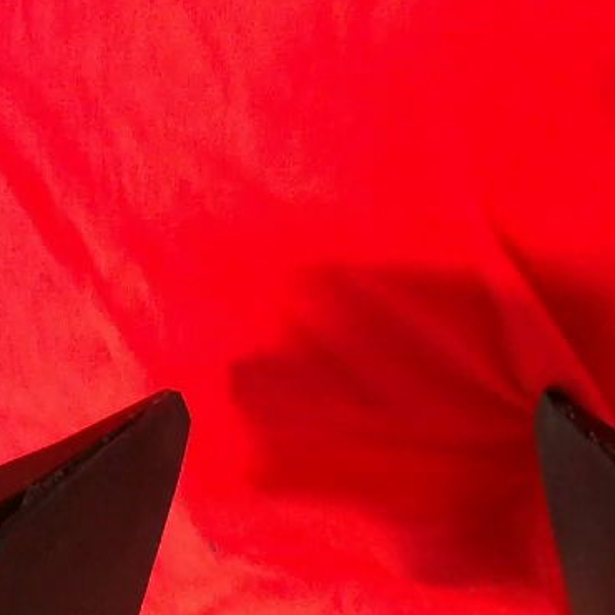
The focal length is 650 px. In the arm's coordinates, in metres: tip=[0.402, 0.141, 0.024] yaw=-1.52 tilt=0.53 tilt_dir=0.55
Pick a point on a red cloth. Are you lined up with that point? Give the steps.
Red cloth: pixel (366, 185)
Going straight down, the gripper lands at: (372, 388)
Error right in the image ≈ -0.002 m
Error up in the image ≈ 0.049 m
Image right, in the arm's axes = (cos(yaw), sin(yaw)) = (cos(-1.52), sin(-1.52)) = (0.051, -0.999)
Image up, in the arm's axes = (-sin(yaw), cos(yaw)) = (0.999, 0.051)
Move = error right × image right + error up × image up = -0.002 × (0.051, -0.999) + 0.049 × (0.999, 0.051) = (0.049, 0.004) m
Goal = tip + move = (0.402, 0.141) + (0.049, 0.004) = (0.451, 0.145) m
Distance to move = √(0.049² + 0.004²) = 0.049 m
Lined up (within 0.02 m)? 0.049 ≥ 0.02, so no
